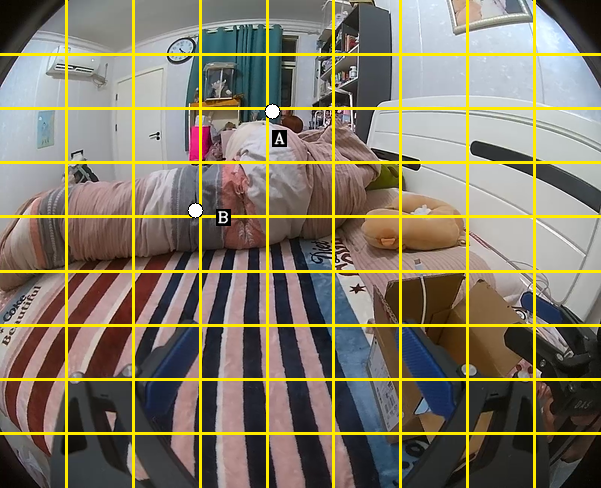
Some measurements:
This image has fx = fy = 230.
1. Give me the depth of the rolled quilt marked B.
It's roughly 588 mm from the lens.
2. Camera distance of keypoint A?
Estimated at 2450 mm.
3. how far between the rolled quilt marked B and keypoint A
About 2487 mm, straight-line.
